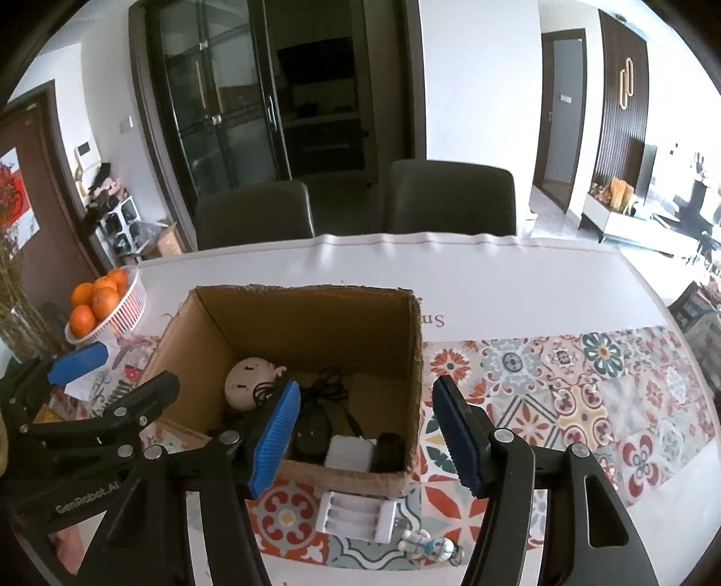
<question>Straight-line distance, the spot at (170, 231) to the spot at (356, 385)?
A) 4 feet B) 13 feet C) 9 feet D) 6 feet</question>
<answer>D) 6 feet</answer>
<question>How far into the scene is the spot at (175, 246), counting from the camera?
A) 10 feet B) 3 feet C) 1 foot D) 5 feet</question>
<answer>D) 5 feet</answer>
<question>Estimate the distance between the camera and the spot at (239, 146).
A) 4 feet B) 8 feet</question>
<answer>A) 4 feet</answer>
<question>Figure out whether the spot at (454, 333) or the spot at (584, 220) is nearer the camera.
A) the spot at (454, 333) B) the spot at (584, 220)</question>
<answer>A) the spot at (454, 333)</answer>
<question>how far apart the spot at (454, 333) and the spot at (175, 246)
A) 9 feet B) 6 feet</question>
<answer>B) 6 feet</answer>
